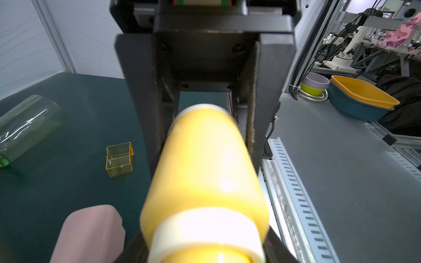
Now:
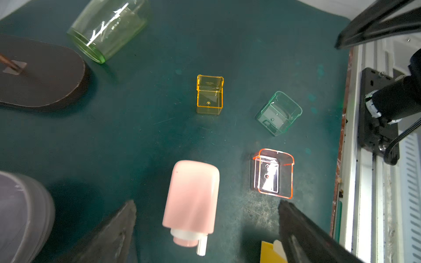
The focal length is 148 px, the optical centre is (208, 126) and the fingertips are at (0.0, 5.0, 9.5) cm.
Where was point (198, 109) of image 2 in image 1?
[110, 173]
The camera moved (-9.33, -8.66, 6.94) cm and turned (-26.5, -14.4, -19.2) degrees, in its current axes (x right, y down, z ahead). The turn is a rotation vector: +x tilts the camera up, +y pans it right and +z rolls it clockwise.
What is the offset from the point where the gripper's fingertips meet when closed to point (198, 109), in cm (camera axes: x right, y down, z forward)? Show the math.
In image 1: (110, 173)
Lens distortion: small
Without the rotation = (110, 173) rotated by (26.5, 14.4, 19.2) degrees = (158, 77)
Shift in x = 158 - 198 = -40 px
Pixels from centre = 158 - 208 = -50 px
Depth = (focal length * move right - pixels from centre * move ahead) / shift = (148 * (-9.33) - (-50) * 6.94) / (-40) = (-1380.84 - (-347)) / (-40) = -1033.84 / (-40) = 25.8 cm
Right of the camera ≈ -1.6 cm
Down from the camera ≈ -2.8 cm
Offset = (right, down, depth) - fingertips = (-1.6, -2.8, 25.8) - (0.0, 5.0, 9.5) = (-1.6, -7.8, 16.3) cm
If I closed now, would that point be between the fingertips? no
